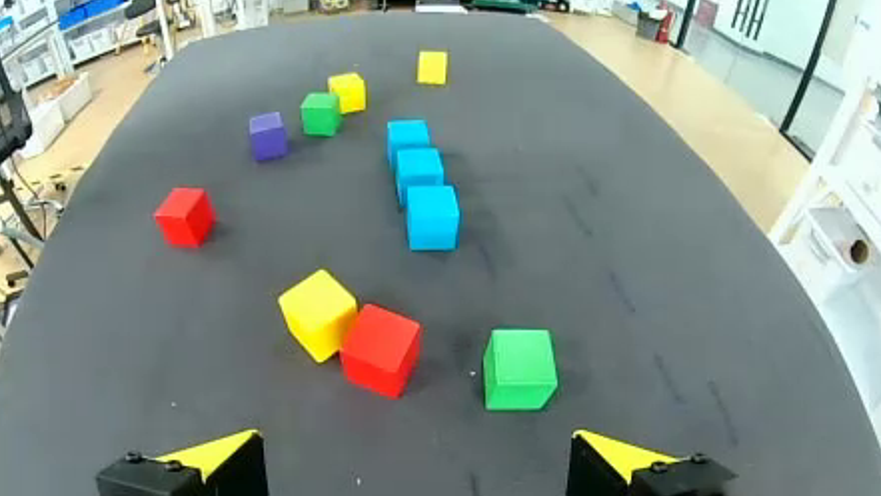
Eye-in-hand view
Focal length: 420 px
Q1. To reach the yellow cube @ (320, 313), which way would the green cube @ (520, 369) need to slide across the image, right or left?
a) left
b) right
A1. a)

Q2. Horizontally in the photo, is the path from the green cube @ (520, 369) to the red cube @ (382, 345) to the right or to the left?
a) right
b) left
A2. b)

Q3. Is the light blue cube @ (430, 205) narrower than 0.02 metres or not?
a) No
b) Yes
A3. a)

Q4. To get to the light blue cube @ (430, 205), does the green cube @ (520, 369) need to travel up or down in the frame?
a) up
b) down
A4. a)

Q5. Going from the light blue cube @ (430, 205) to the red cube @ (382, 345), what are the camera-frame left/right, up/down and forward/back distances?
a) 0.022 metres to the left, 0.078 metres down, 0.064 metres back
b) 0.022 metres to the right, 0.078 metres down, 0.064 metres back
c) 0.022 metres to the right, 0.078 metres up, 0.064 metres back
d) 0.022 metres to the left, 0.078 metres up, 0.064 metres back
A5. a)

